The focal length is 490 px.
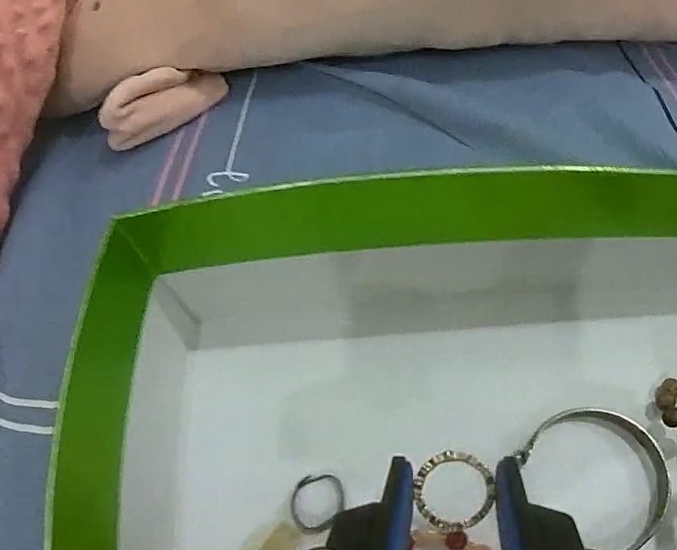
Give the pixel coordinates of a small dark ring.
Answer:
(317, 501)

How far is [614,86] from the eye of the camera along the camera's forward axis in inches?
10.65

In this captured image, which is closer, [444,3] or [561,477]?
[561,477]

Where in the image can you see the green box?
(451, 200)

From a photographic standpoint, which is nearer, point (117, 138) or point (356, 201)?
point (356, 201)

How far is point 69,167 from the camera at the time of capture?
31.3 cm

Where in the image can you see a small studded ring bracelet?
(451, 494)

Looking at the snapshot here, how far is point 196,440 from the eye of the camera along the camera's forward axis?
7.17 inches

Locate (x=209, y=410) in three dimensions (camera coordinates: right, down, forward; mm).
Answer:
(-54, 52, 188)

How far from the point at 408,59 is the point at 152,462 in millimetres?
276

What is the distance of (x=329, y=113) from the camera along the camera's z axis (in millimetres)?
284

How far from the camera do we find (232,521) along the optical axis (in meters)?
0.162

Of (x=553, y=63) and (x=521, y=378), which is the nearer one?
(x=521, y=378)

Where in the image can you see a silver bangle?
(618, 469)

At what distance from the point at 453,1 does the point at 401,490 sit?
0.878 feet

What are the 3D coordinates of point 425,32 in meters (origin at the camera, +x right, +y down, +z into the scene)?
(0.046, -0.153, 0.277)

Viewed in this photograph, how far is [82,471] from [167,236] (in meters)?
0.081

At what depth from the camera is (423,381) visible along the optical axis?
0.178 metres

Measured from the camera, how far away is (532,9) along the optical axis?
0.256 m

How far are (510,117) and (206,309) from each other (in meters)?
0.192

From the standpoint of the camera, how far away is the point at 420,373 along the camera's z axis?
180 millimetres
